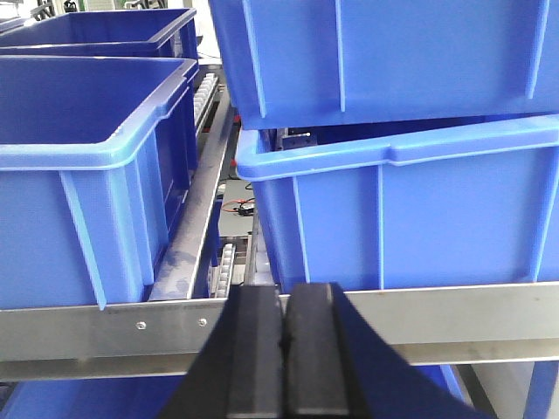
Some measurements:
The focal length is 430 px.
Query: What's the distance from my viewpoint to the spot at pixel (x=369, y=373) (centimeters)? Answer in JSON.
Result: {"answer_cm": 7.4}
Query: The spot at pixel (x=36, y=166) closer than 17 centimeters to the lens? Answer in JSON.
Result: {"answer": false}
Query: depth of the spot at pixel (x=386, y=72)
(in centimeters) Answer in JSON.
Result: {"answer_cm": 35.5}
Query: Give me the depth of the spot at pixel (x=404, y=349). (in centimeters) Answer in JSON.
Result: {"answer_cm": 42.5}
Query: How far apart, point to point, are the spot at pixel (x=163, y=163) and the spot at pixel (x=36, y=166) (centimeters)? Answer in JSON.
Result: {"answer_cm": 18.8}
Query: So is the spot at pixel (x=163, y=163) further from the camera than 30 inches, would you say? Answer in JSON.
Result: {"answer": false}
